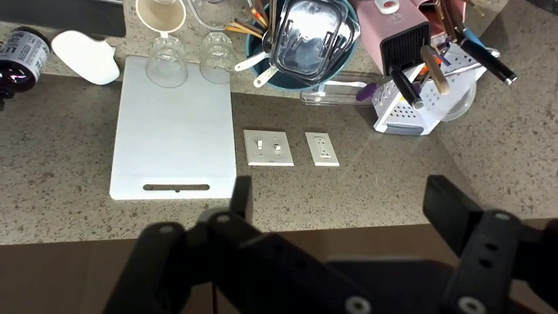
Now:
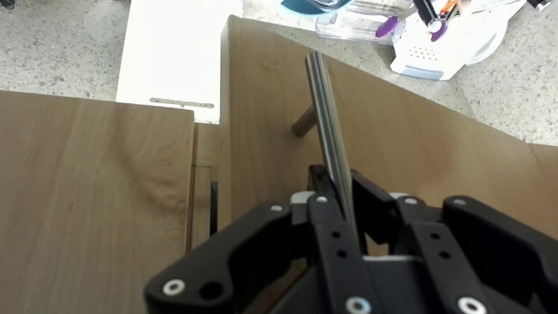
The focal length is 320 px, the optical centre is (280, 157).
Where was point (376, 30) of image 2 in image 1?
[357, 94]
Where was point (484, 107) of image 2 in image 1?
[466, 159]
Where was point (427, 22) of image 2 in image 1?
[411, 102]
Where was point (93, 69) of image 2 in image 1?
[84, 160]
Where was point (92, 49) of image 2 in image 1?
[82, 139]
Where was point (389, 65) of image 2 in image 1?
[372, 126]
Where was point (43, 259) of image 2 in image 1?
out of view
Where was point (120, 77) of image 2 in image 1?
[112, 167]
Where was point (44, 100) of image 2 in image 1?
[56, 250]
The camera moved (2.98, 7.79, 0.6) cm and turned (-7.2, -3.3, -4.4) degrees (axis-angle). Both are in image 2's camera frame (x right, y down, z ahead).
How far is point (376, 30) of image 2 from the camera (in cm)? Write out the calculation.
In image 1: (357, 94)
Lens distortion: small
With the camera's turn undone = (357, 94) rotated by (7.2, 3.3, 4.4) degrees = (386, 57)
Parallax in y = 57 - 30 = 27 px
Pixels from centre = 57 - 157 = -100 px
Depth = (focal length * move down - pixels from centre * move ahead) / parallax = (320 * 7.79 - (-100) * 0.6) / 27 = (2492.8 - (-60)) / 27 = 2552.8 / 27 = 94.5 cm
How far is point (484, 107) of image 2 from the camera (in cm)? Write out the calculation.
In image 1: (466, 159)
Lens distortion: small
With the camera's turn undone = (466, 159) rotated by (7.2, 3.3, 4.4) degrees = (493, 134)
Parallax in y = 134 - 107 = 27 px
Pixels from centre = 134 - 157 = -23 px
Depth = (focal length * move down - pixels from centre * move ahead) / parallax = (320 * 7.79 - (-23) * 0.6) / 27 = (2492.8 - (-13.8)) / 27 = 2506.6 / 27 = 92.8 cm
